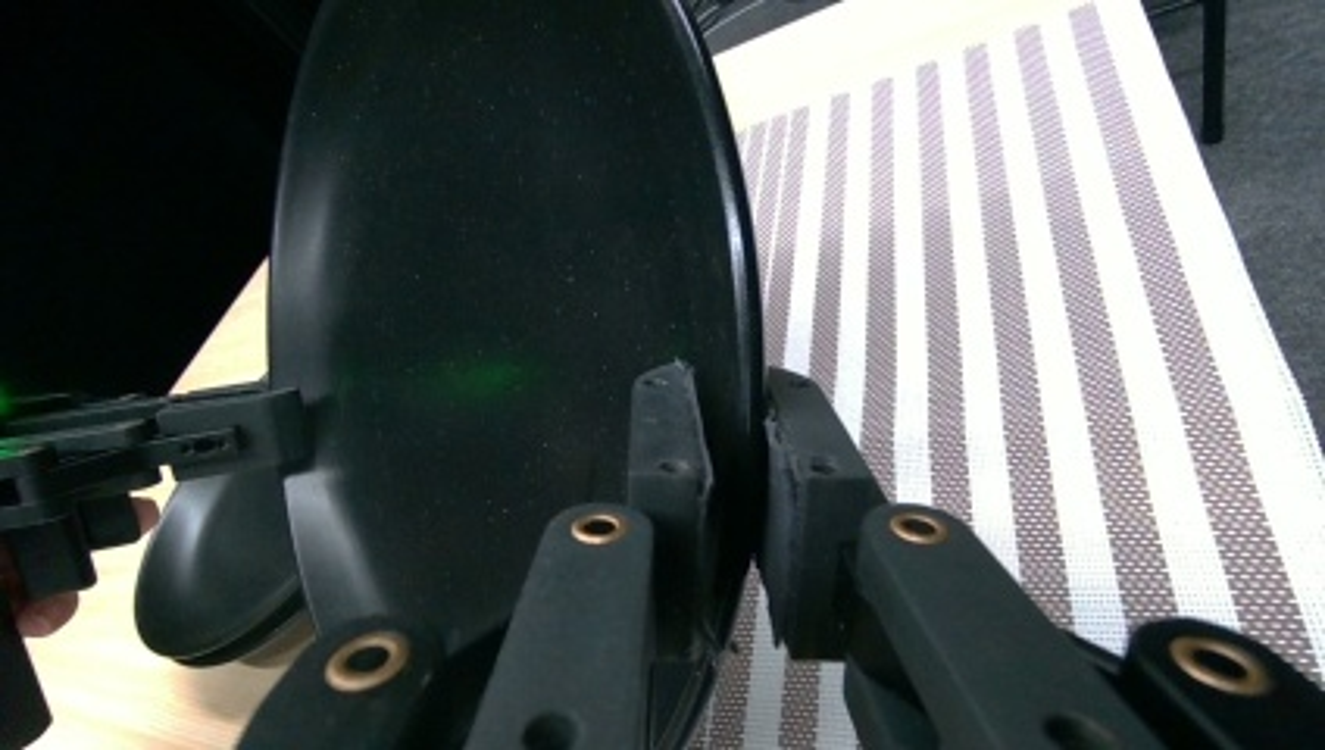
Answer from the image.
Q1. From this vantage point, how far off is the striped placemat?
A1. 25 cm

